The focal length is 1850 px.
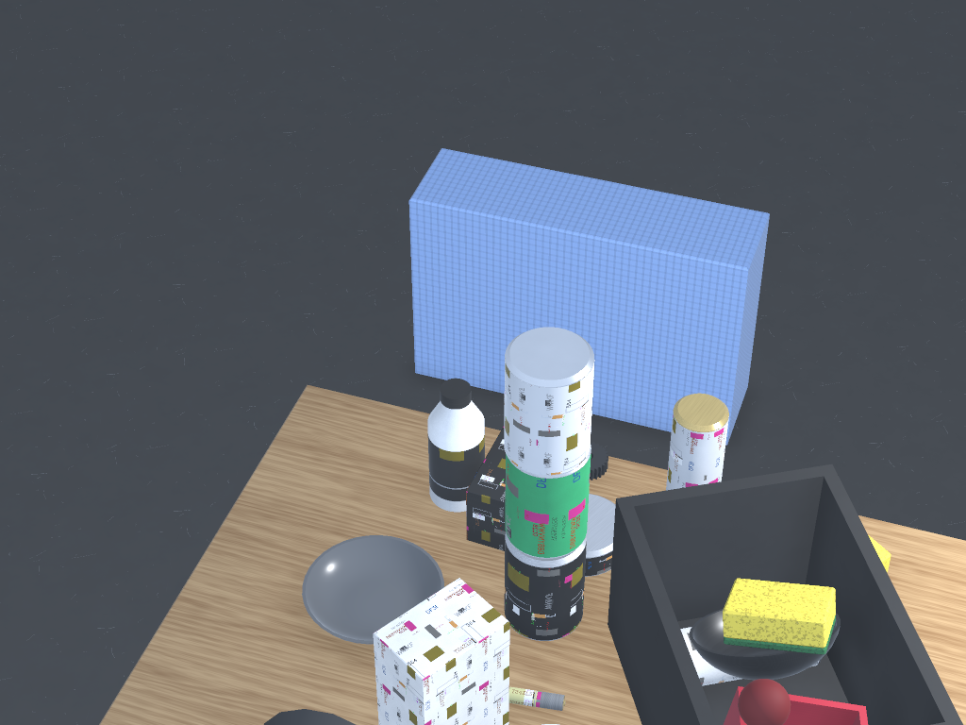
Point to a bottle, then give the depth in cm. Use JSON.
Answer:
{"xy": [455, 445], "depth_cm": 177.8}

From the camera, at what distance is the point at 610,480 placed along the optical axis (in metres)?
1.873

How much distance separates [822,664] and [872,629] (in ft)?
0.433

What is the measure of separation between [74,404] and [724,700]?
1951mm

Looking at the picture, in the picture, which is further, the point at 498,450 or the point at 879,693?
the point at 498,450

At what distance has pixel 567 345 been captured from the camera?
1526 millimetres

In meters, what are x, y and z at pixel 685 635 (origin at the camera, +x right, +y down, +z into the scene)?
(0.181, 0.244, 1.650)

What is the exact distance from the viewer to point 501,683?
5.134 feet

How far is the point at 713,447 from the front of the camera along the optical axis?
175.5cm

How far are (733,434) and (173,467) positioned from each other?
990 mm

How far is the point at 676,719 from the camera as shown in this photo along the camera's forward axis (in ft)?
4.957

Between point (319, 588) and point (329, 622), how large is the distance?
0.041 m

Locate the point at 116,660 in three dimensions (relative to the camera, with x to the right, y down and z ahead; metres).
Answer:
(-0.577, 0.468, 2.906)

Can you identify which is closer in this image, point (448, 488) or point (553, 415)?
point (553, 415)

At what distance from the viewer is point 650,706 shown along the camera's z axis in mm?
1601

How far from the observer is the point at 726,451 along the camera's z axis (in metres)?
3.251

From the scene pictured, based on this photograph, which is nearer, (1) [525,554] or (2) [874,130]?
(1) [525,554]

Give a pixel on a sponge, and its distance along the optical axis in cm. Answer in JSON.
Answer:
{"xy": [779, 615], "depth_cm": 152.6}

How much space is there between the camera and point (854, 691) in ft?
5.381
